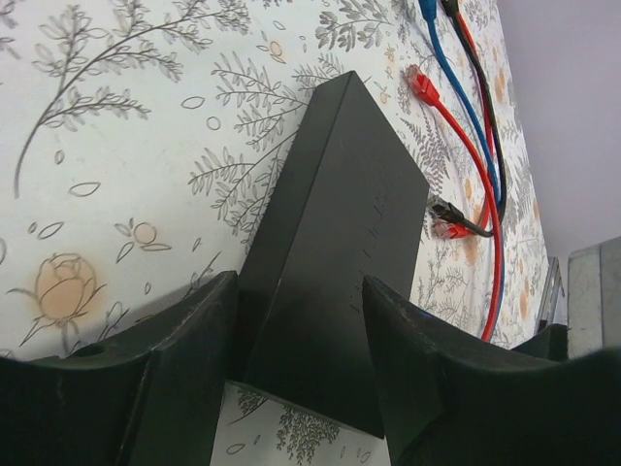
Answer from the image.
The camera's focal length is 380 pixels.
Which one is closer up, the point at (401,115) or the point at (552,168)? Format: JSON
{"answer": "point at (401,115)"}
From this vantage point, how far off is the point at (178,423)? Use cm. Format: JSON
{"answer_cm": 8.0}
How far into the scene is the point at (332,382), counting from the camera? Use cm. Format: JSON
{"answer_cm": 15.6}
